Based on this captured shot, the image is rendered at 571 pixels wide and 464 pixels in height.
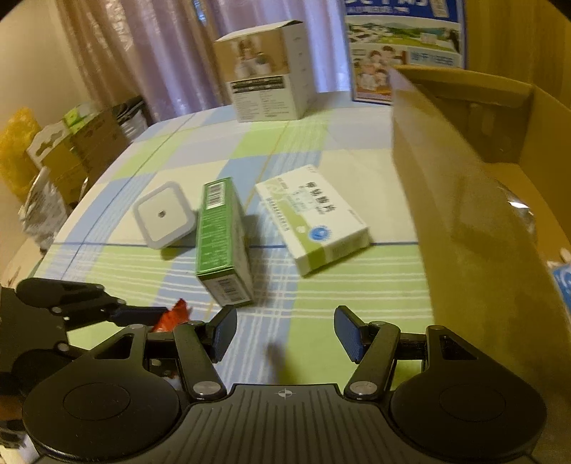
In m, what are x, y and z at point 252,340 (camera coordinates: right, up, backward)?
(-0.026, -0.073, -0.204)

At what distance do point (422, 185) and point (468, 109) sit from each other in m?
0.162

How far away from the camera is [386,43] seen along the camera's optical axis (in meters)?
0.344

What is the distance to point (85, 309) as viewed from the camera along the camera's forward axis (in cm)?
15.8

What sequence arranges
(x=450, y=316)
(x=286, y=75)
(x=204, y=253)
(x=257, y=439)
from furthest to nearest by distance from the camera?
(x=286, y=75), (x=204, y=253), (x=450, y=316), (x=257, y=439)

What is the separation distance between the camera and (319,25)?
3.139 ft

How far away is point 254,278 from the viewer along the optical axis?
24.4 cm

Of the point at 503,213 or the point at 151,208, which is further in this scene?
the point at 151,208

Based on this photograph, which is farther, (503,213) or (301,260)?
(301,260)

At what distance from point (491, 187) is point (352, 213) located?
15.5 centimetres

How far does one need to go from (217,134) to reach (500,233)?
506mm

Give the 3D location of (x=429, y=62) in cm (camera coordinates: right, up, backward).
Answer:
(25.1, 32.0, -32.8)

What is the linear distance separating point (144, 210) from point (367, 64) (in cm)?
45.1

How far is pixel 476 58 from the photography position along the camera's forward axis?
37.7cm

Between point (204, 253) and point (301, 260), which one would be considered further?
point (301, 260)

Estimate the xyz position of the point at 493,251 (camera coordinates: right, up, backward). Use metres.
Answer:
(0.086, -0.001, -0.086)

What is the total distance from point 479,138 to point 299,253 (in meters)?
0.284

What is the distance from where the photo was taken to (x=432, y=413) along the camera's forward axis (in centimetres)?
4.4

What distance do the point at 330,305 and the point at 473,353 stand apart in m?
0.150

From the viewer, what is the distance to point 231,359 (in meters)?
0.195

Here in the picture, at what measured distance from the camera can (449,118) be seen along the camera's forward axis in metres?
0.251

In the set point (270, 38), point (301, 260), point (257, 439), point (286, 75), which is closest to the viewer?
point (257, 439)

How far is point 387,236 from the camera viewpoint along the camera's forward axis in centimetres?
24.4
